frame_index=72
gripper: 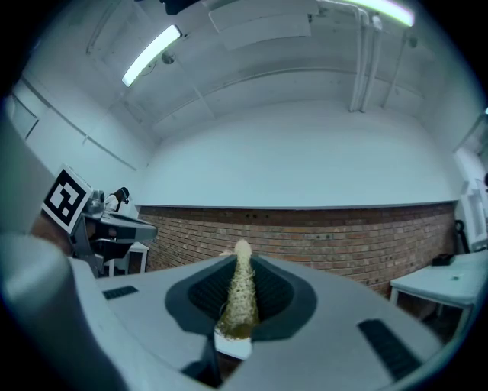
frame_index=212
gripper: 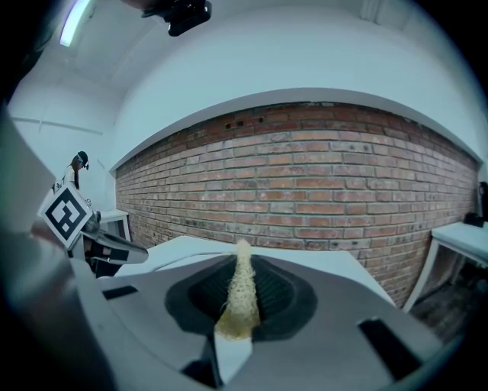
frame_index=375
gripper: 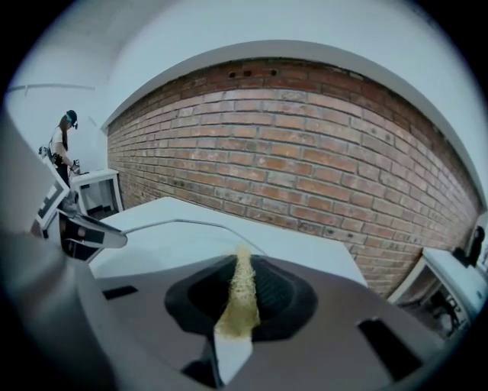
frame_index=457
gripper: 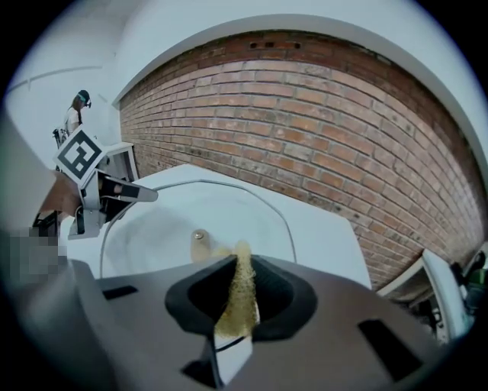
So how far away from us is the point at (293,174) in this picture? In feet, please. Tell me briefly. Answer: 1.6 ft or so.
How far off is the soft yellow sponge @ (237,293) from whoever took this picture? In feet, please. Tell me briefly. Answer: 0.3 ft, roughly.
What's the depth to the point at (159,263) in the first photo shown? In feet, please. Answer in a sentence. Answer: The depth is 4.0 ft.
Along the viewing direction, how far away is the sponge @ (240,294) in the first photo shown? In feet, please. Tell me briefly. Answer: Depth: 0.3 ft.
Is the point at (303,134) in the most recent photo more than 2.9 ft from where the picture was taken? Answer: No.
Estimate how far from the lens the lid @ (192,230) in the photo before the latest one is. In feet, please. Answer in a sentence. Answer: It's about 1.0 ft away.
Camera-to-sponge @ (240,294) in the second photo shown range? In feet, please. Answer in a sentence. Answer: It's roughly 0.3 ft from the lens.
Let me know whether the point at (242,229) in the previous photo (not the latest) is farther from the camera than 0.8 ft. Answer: Yes.
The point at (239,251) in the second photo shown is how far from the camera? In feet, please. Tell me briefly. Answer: Close to 0.4 ft.
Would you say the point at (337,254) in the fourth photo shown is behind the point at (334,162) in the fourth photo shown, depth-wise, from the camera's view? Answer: No.
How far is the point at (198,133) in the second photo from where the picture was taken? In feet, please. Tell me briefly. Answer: About 2.2 ft from the camera.
